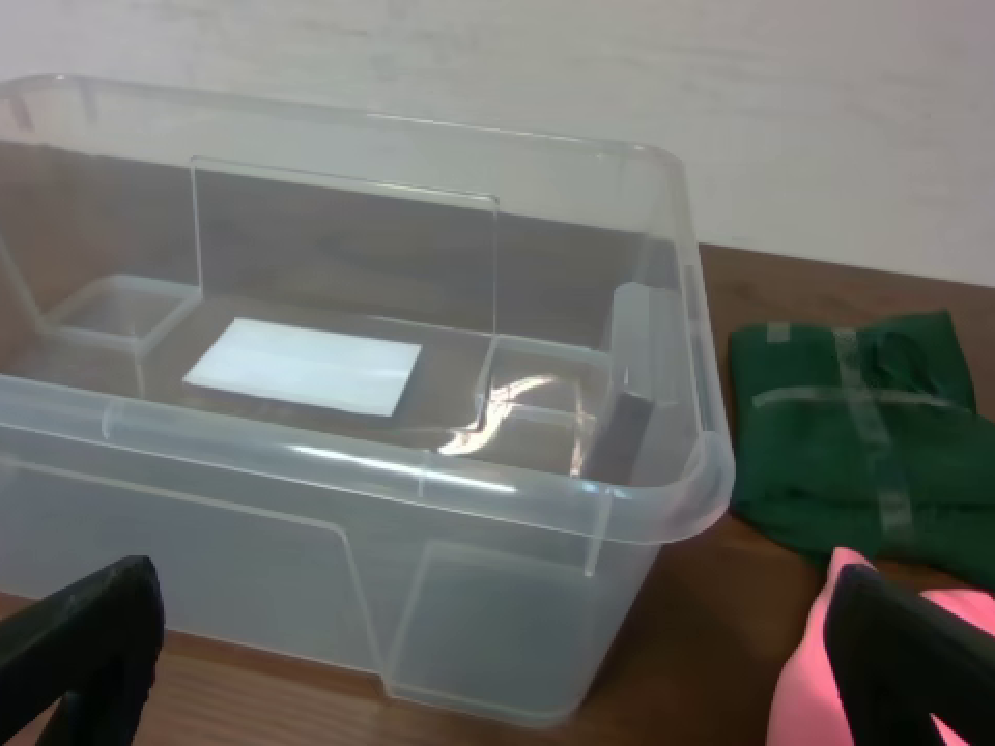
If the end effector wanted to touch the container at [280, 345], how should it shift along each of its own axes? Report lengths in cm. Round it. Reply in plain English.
The fingertips will meet the container at [280, 345] after a gripper-frame move of 14 centimetres to the left, 9 centimetres down and 32 centimetres forward.
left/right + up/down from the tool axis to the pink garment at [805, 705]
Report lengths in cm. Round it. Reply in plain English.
You'd go 11 centimetres to the right and 13 centimetres down.
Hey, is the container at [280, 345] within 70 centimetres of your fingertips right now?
Yep
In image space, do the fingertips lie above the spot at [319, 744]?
Yep.
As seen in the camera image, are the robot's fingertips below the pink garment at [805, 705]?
Nope.
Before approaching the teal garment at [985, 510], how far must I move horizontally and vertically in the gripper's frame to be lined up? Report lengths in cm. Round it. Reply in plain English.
The alignment correction needed for the teal garment at [985, 510] in the gripper frame is 22 centimetres to the right and 11 centimetres down.
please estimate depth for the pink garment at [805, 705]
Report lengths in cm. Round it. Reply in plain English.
Approximately 23 centimetres.
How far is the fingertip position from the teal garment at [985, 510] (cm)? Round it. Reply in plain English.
Estimated at 30 centimetres.
